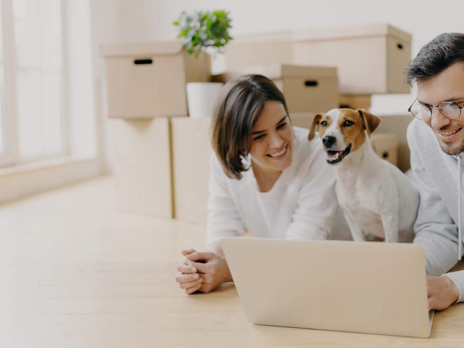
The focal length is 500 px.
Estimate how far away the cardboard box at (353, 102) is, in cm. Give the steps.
Opposite edges: (338, 100), (370, 102)
Physical size ≈ 17.1 cm
Apparent size = √((370 - 338)² + (102 - 100)²) = 32 px
Depth = focal length × physical size / apparent size = 500 × 17.1 / 32 = 267.2 cm
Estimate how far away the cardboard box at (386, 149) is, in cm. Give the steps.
Opposite edges: (393, 133), (393, 164)
Physical size ≈ 15.3 cm
Apparent size = 164 - 133 = 31 px
Depth = focal length × physical size / apparent size = 500 × 15.3 / 31 = 246.8 cm
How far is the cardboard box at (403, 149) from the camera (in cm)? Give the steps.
Opposite edges: (405, 114), (403, 171)
Physical size ≈ 32.2 cm
Apparent size = √((405 - 403)² + (171 - 114)²) = 57 px
Depth = focal length × physical size / apparent size = 500 × 32.2 / 57 = 282.5 cm
